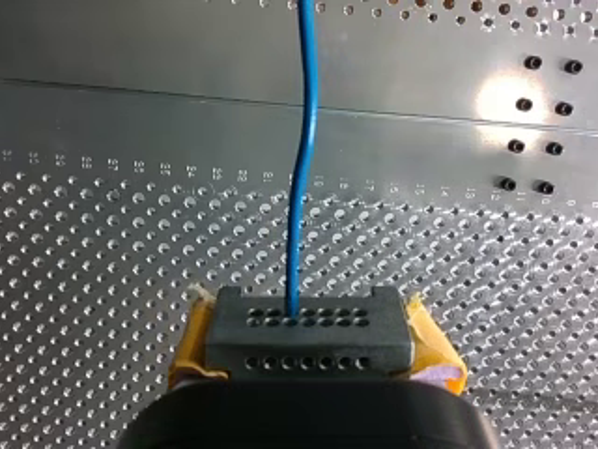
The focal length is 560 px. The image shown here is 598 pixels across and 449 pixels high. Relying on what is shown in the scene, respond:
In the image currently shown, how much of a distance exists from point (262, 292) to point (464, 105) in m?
0.216

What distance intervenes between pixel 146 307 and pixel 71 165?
12.9cm

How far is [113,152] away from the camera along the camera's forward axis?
17.06 inches

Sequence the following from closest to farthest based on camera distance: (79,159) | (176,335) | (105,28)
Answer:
(105,28)
(79,159)
(176,335)

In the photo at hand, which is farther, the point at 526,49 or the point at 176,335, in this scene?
the point at 176,335

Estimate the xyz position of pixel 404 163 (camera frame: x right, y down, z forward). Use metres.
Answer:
(0.082, -0.047, 0.437)

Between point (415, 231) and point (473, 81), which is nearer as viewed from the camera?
point (473, 81)

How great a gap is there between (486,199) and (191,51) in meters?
0.252

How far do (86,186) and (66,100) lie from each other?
6.5 cm

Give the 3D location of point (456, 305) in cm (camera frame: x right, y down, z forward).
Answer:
(13.3, 6.8, 47.2)

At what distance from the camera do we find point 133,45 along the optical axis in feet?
1.351

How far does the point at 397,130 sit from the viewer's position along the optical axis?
430 mm

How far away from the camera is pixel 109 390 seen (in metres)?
0.492

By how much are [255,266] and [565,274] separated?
0.255 m

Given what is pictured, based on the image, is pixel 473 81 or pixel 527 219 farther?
pixel 527 219

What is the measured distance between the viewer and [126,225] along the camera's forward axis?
0.449 m

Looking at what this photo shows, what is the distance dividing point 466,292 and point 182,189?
247mm

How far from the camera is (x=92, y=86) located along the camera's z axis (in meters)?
0.421

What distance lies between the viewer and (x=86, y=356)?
0.482 m

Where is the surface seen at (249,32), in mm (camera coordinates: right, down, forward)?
(-36, -138, 410)

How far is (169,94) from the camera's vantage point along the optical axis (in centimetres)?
42.3

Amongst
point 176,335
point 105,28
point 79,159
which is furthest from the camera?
point 176,335

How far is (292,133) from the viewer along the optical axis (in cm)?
43.0
